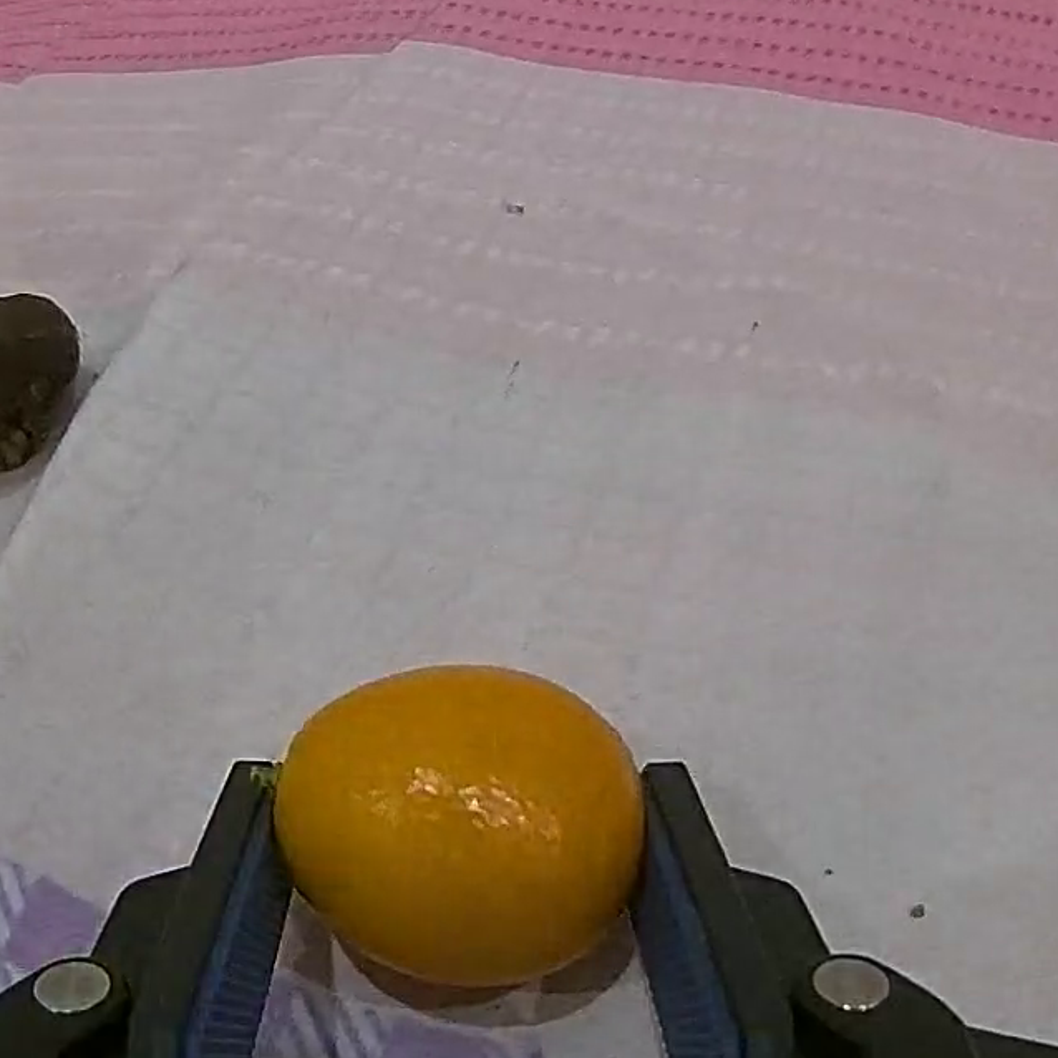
Query: I'm about to grab the orange at 458,815. How wide is it? (in cm) Leave out the unit.
Result: 3.8
